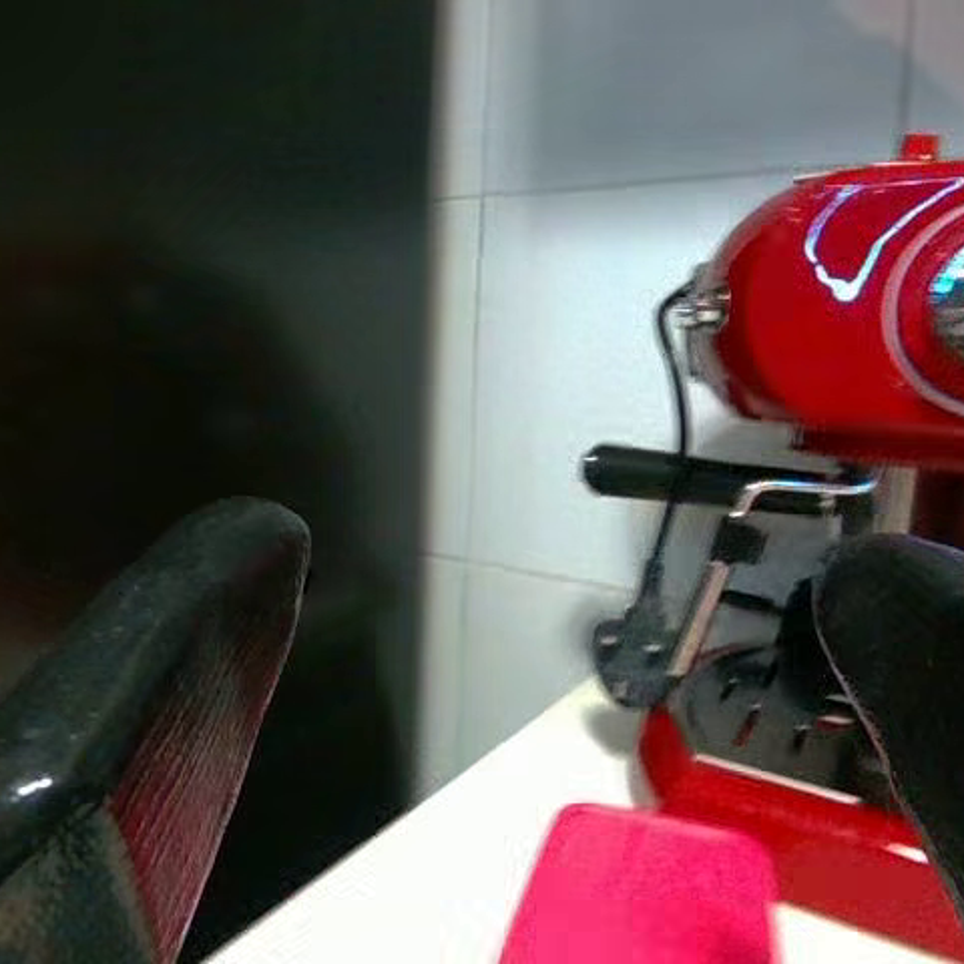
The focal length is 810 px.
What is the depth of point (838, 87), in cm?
48.6
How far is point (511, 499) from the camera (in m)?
0.62
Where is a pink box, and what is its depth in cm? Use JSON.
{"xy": [635, 884], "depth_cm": 21.3}
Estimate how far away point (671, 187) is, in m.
0.54
